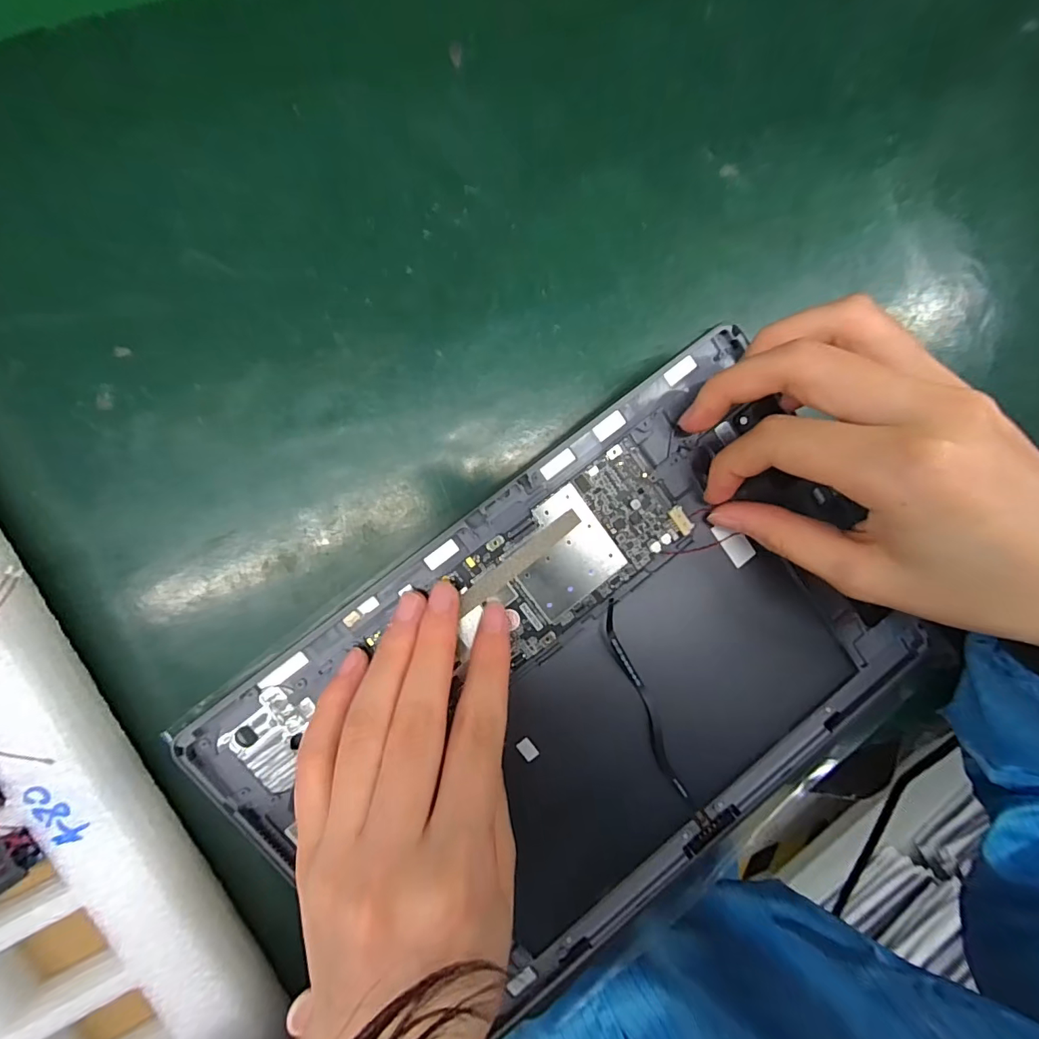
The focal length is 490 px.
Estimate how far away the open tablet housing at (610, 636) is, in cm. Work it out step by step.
Opposite edges: (172, 761), (746, 336)
Actual size: about 28.4 cm
Apparent size = sqrt((746 - 172)^2 + (761 - 336)^2) = 714 px
Distance from the camera = focal length * actual size / apparent size = 490 * 28.4 / 714 = 19.5 cm
